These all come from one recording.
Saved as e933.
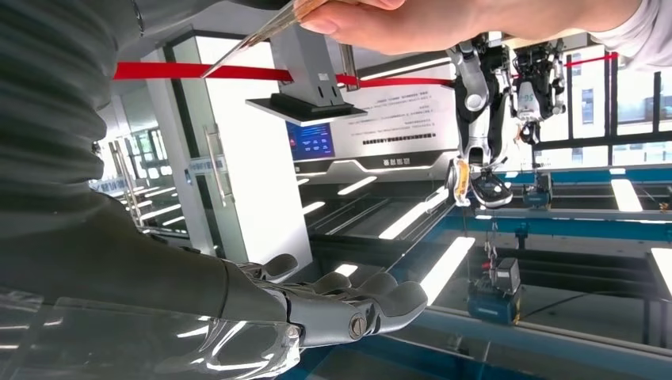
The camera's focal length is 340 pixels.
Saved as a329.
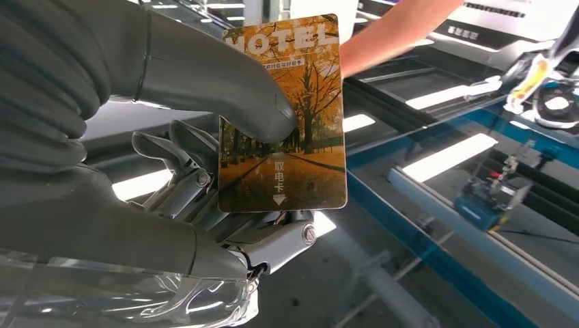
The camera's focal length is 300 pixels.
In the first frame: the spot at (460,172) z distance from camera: 2.02m
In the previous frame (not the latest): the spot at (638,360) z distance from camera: 1.84m
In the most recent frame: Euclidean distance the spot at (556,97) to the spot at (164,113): 3.23m
